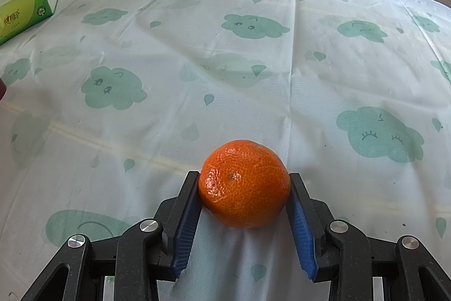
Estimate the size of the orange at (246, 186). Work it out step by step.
Actual size ≈ 3.9 cm
Edge pixels: (212, 152), (276, 216)
Size in pixels = √((276 - 212)² + (216 - 152)²) = 91 px
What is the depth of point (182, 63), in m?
0.189
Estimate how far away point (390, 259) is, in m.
0.061
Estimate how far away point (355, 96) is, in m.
0.170
